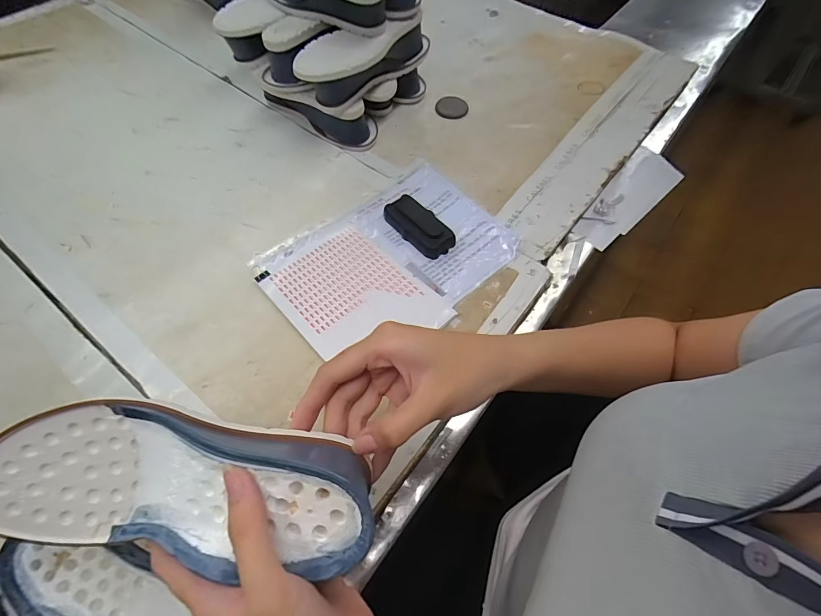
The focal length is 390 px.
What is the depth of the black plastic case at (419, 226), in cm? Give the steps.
Edges: (392, 201), (447, 253)
Physical size ~ 10.5 cm
Size in the image = sqrt((447 - 392)**2 + (253 - 201)**2) = 76 px
Distance from the camera = focal length * physical size / size in the image = 390 * 10.5 / 76 = 53.9 cm
